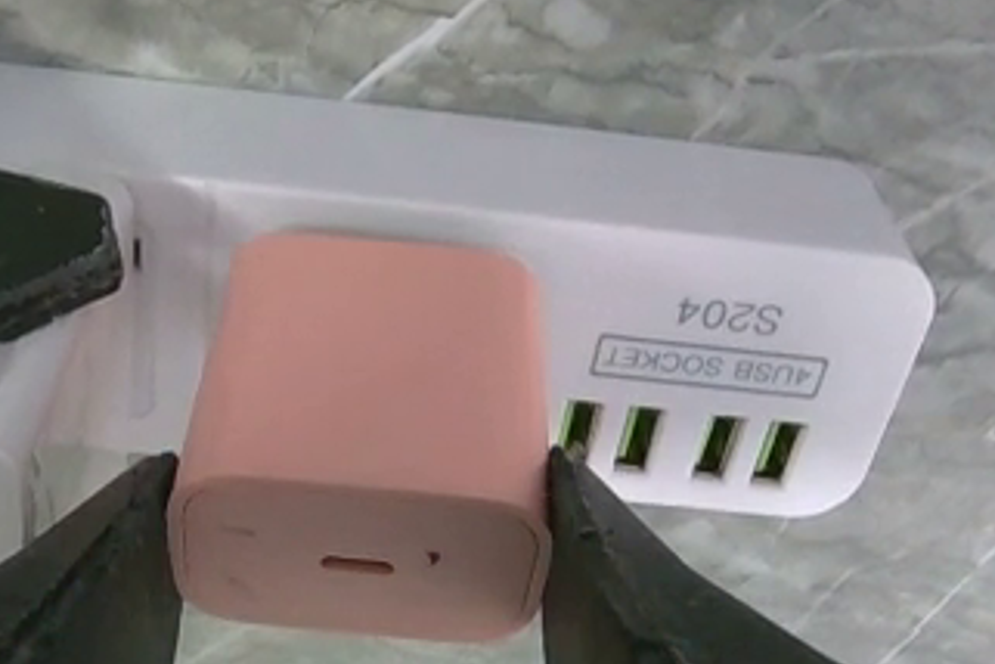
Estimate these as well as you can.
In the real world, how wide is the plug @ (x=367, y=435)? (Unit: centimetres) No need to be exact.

4 centimetres

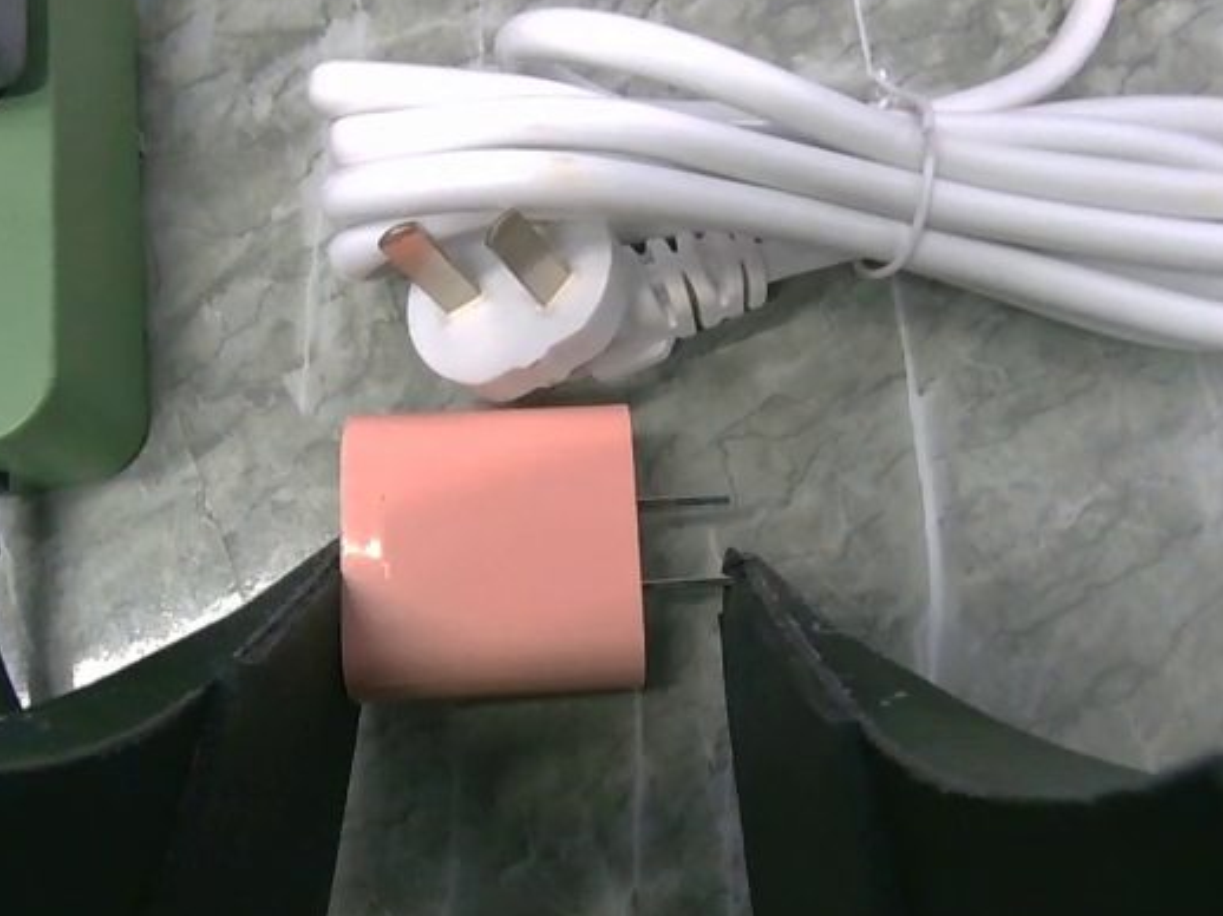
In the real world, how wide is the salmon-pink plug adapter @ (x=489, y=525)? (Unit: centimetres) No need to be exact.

4 centimetres

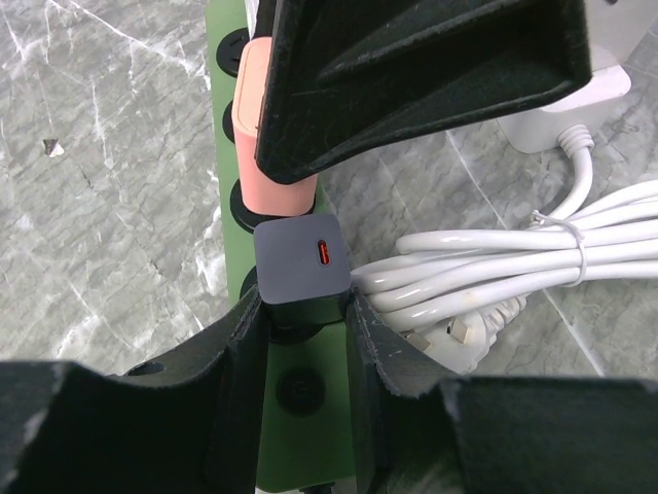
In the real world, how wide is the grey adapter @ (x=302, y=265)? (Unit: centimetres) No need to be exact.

3 centimetres

